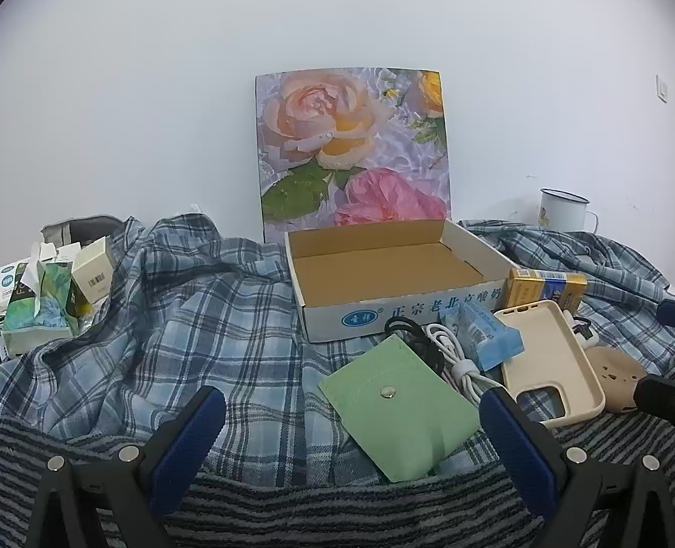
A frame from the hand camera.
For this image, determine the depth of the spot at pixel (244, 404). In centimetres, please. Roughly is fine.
20 cm
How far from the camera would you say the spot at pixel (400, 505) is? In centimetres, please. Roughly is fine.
11 cm
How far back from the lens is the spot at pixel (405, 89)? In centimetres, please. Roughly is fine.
43 cm
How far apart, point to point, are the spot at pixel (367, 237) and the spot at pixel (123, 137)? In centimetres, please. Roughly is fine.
48 cm
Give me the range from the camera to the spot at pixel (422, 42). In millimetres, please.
414 mm
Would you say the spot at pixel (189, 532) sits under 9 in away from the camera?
yes
